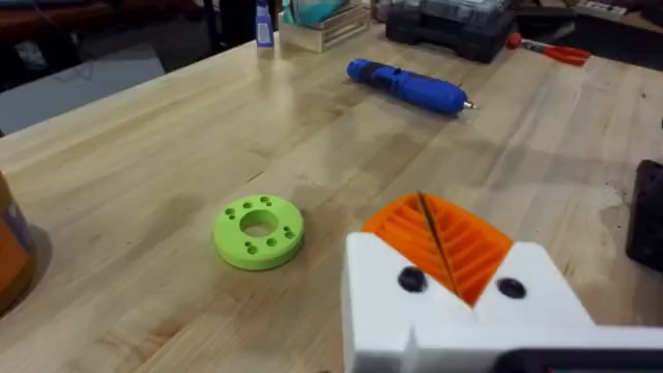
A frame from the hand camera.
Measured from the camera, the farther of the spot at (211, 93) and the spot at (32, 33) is the spot at (32, 33).
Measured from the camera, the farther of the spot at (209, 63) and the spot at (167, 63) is the spot at (167, 63).
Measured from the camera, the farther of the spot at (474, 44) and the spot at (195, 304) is the spot at (474, 44).
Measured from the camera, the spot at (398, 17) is 78 centimetres away.
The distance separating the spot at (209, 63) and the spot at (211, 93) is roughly 12 centimetres.
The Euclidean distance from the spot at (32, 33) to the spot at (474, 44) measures 132 centimetres.
